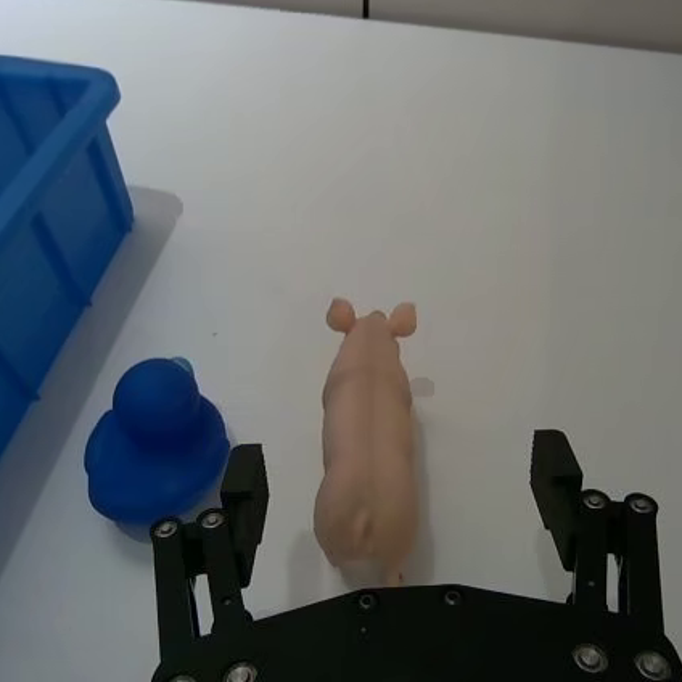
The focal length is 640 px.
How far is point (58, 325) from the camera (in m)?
0.250
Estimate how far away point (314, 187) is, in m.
0.330
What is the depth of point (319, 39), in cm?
42.8
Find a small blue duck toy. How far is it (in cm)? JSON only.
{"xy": [158, 438], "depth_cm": 19.5}
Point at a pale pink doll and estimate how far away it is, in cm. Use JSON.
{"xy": [372, 441], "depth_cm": 18.6}
